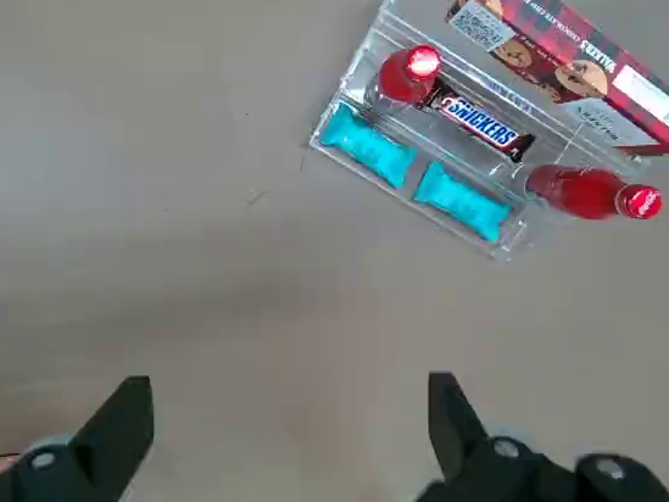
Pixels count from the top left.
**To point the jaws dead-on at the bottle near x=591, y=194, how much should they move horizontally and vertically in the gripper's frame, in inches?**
right by 10.3 inches, up by 1.5 inches

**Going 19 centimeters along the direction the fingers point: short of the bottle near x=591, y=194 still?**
yes

